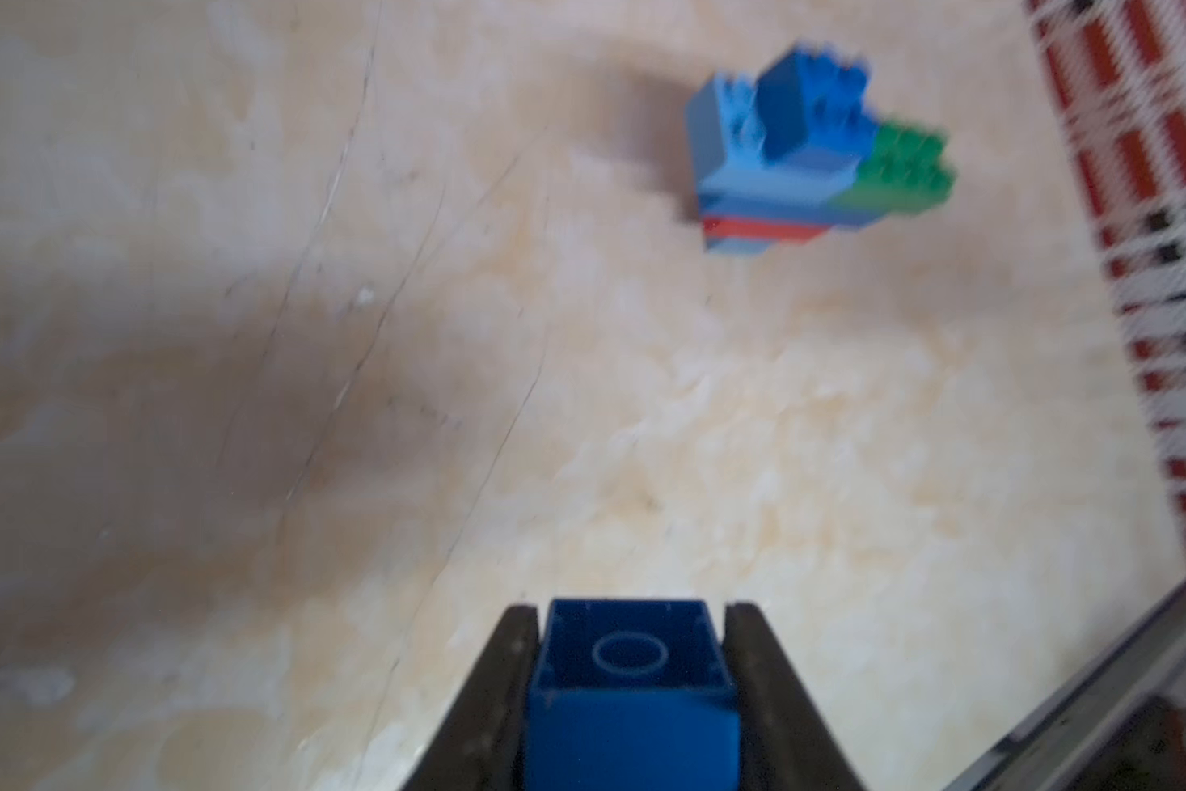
**Question:** Not the length, the width: how wide is the blue toy brick at (811, 86)? Roughly is fine. Tell me briefly.
**Answer:** The width of the blue toy brick at (811, 86) is 35 mm.

**Question:** What distance separates the blue toy brick at (811, 86) from the camera? Roughly is fine. Tell me briefly.
**Answer:** The estimated depth of the blue toy brick at (811, 86) from the camera is 176 mm.

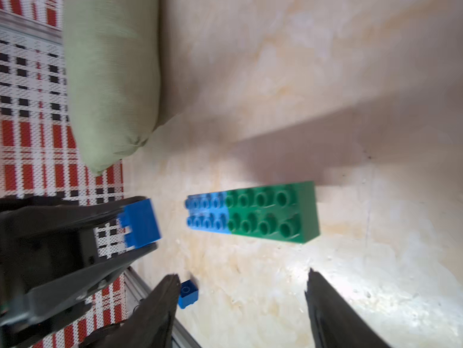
**Question:** What distance separates the green brick from the camera? Roughly is fine. Tell me briefly.
**Answer:** The estimated depth of the green brick from the camera is 122 mm.

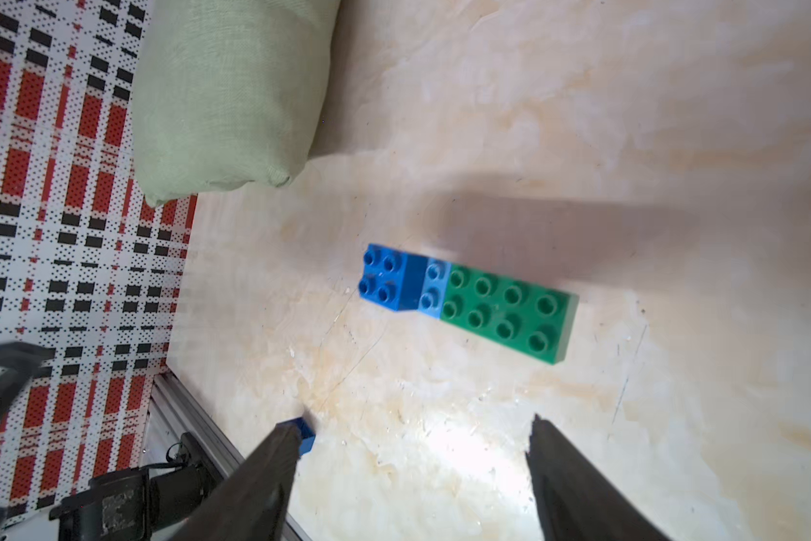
**Question:** What distance separates the green brick from the camera? Roughly is fine. Tell me briefly.
**Answer:** The estimated depth of the green brick from the camera is 161 mm.

